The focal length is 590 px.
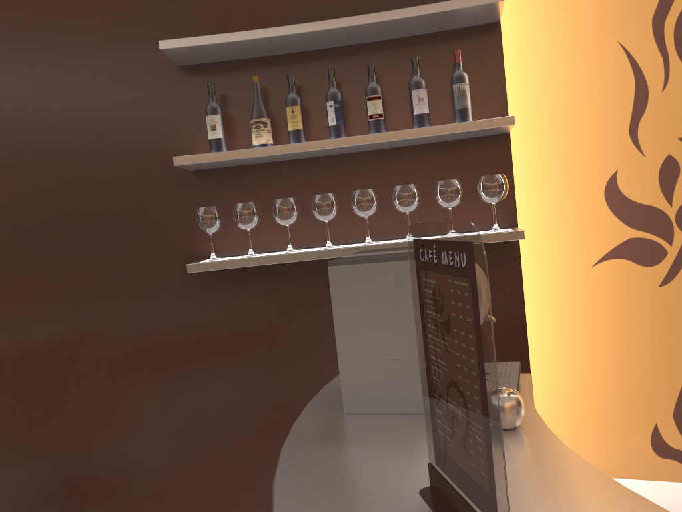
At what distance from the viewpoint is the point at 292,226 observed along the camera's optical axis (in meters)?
2.56

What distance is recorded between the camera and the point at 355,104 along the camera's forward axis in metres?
2.50

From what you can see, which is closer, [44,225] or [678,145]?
[44,225]

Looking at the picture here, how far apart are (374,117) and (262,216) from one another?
2.12ft

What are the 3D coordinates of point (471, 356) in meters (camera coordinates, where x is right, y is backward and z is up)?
(0.16, -0.71, -0.12)

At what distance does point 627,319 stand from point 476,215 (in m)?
1.17

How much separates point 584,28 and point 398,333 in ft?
7.93

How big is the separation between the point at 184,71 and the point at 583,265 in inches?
85.7

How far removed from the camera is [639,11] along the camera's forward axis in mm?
2866

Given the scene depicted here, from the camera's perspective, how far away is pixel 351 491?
3.07 feet

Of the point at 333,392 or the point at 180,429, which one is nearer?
the point at 333,392

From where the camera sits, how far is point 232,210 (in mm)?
2415

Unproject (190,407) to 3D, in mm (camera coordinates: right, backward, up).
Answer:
(-667, -2613, -670)

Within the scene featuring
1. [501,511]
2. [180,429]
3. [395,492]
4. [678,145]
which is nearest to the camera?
[501,511]

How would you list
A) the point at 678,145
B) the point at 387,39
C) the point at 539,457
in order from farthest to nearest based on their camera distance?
the point at 678,145 > the point at 387,39 > the point at 539,457

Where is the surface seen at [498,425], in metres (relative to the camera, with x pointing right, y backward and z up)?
(0.18, -0.66, -0.19)

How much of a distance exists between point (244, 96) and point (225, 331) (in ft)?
3.34

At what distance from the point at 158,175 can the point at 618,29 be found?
2.31 metres

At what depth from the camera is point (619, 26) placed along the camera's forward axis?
291 centimetres

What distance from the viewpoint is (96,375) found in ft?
8.43

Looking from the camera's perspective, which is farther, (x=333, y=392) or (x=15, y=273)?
(x=15, y=273)

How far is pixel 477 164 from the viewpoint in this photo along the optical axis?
8.01ft

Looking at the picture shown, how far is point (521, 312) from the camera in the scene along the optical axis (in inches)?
96.8
